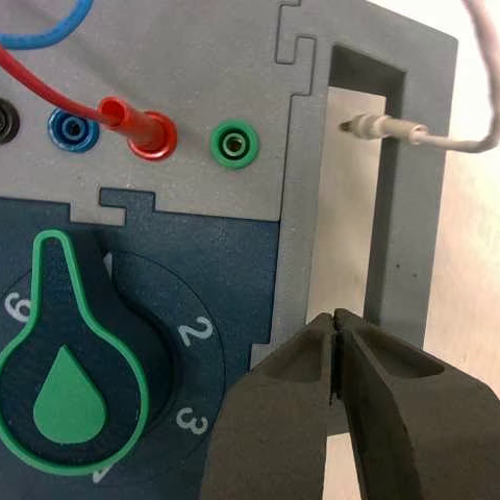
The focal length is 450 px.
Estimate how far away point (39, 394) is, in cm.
10.7
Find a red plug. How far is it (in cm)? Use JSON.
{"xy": [142, 129], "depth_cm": 10.9}
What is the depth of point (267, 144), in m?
0.12
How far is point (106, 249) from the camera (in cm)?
12.1
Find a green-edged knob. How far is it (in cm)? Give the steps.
Pixel: (70, 400)
Endpoints: (51, 472), (112, 286)
Apparent size = √((112 - 51)² + (472 - 286)²) = 196 px
Physical size ≈ 4.7 cm
Distance = focal length × physical size / apparent size = 450 × 4.7 / 196 = 10.8 cm
